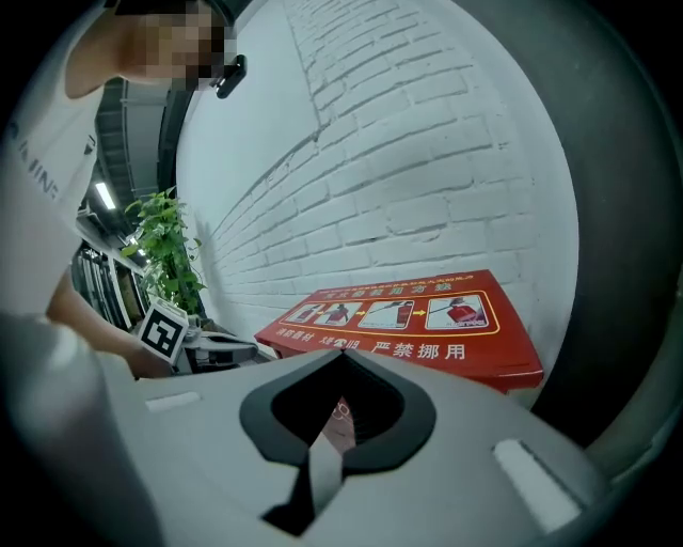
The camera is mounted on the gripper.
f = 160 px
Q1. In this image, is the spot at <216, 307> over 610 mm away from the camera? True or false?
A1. True.

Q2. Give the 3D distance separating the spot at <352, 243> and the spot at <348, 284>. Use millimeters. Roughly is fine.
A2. 111

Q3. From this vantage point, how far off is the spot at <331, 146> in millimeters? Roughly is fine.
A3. 335

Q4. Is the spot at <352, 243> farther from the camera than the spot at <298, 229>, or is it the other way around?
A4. spot at <298, 229>

